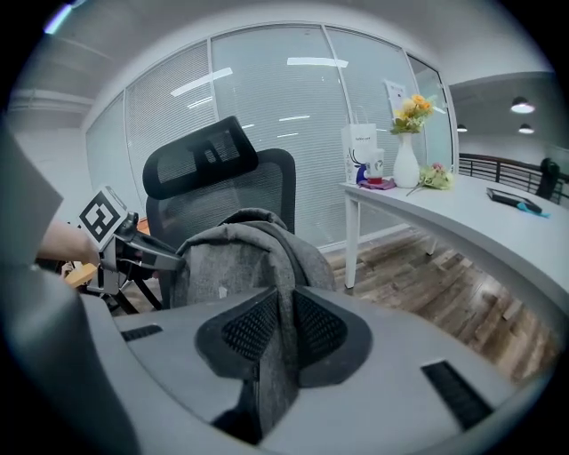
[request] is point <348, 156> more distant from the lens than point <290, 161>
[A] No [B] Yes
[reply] B
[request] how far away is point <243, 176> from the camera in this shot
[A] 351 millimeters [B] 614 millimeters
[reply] A
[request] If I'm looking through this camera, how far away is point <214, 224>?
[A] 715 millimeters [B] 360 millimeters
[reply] B
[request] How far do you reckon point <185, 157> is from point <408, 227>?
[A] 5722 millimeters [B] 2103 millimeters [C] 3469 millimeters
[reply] B
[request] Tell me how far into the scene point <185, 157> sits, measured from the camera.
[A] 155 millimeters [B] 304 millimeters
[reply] B
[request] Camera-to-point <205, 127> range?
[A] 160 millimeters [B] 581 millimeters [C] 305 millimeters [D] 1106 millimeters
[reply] C
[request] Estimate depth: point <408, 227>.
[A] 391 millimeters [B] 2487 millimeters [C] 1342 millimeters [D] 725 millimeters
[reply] C
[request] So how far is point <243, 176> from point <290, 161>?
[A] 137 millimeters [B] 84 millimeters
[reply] A
